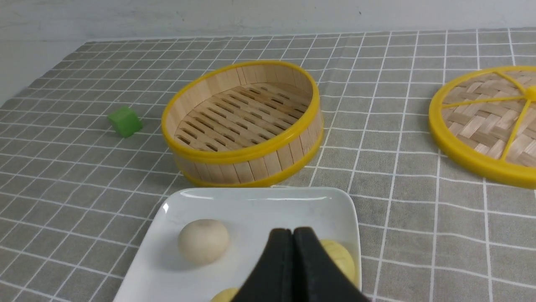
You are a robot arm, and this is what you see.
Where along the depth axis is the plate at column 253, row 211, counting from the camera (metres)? 0.457 m
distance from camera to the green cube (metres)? 0.632 m
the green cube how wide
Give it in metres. 0.042 m
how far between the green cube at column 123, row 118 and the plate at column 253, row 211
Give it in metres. 0.313 m
